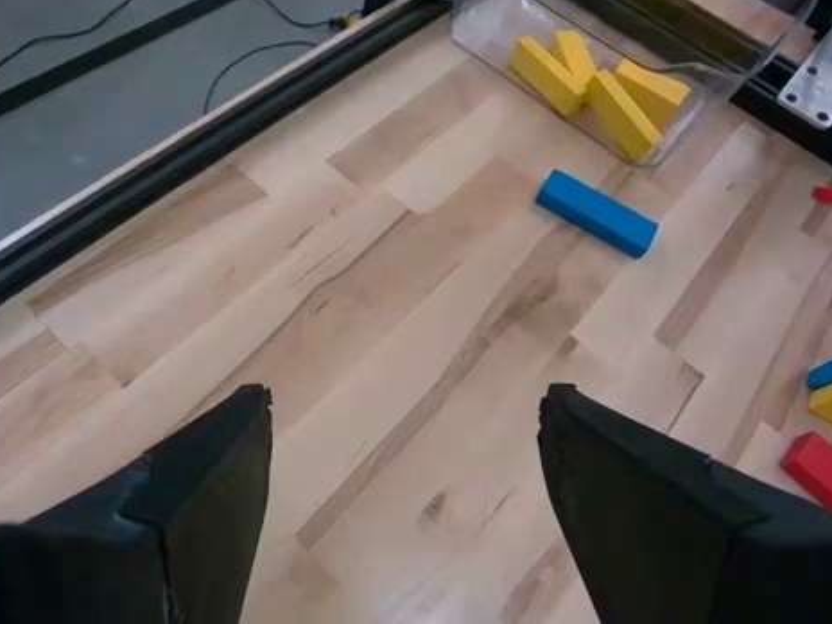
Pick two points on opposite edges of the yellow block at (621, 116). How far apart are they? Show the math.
Real span ≈ 7.4 cm
Edge pixels: (591, 79), (648, 149)
Apparent span = √((648 − 591)² + (149 − 79)²) = 90 px
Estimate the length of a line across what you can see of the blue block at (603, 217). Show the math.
Real span ≈ 9.0 cm
Edge pixels: (543, 183), (649, 243)
Apparent span = √((649 − 543)² + (243 − 183)²) = 122 px
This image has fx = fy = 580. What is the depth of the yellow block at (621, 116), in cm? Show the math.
Distance from the camera = focal length × real span ÷ apparent span = 580 × 7.4 ÷ 90 = 47.7 cm
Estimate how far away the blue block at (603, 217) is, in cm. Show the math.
Distance from the camera = focal length × real span ÷ apparent span = 580 × 9.0 ÷ 122 = 42.8 cm
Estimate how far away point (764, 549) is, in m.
0.054
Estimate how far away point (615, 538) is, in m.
0.079
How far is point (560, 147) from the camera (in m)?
0.484
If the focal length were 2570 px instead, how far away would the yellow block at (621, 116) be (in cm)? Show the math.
Distance from the camera = focal length × real span ÷ apparent span = 2570 × 7.4 ÷ 90 = 211.3 cm
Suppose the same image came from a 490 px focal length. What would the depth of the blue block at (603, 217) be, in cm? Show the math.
Distance from the camera = focal length × real span ÷ apparent span = 490 × 9.0 ÷ 122 = 36.1 cm
